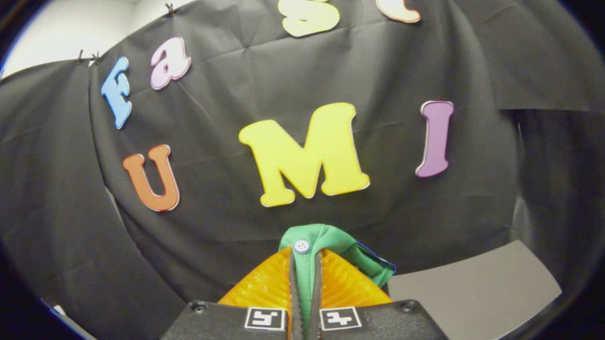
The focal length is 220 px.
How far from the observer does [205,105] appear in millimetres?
675

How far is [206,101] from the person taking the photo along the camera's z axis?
2.201 ft

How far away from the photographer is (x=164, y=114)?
701 mm

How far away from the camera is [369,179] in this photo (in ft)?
2.316

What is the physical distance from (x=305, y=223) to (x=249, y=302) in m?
0.707

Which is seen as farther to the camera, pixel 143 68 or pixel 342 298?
pixel 143 68

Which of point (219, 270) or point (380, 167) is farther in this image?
point (219, 270)

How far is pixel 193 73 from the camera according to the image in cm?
64.4

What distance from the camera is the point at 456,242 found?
743 millimetres

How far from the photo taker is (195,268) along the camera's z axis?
36.07 inches

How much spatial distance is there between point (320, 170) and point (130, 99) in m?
0.879

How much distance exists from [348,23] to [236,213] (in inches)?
33.96

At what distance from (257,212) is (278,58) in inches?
23.76

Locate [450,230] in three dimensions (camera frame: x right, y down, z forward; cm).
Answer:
(61.6, 29.4, 74.4)

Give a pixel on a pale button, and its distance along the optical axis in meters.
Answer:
[301, 247], 0.134 meters

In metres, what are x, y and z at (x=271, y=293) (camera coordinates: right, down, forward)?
(-0.015, 0.065, 0.087)

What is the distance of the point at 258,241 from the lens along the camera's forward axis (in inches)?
32.22

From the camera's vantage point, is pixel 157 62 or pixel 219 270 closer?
pixel 157 62
